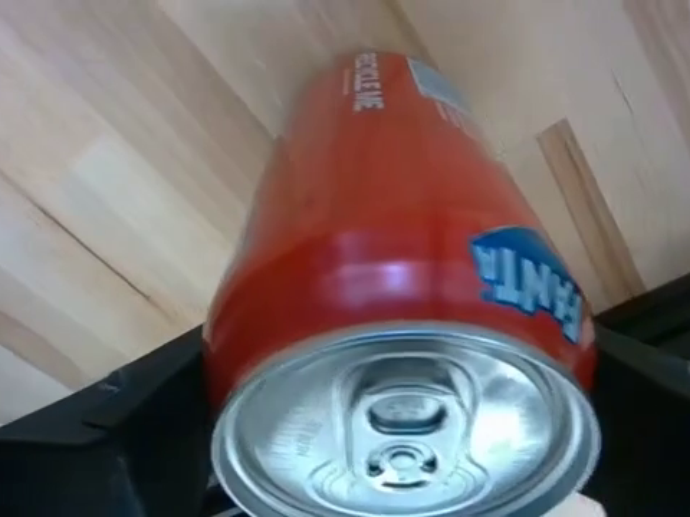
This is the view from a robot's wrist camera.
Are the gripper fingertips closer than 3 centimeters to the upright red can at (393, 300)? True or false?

False

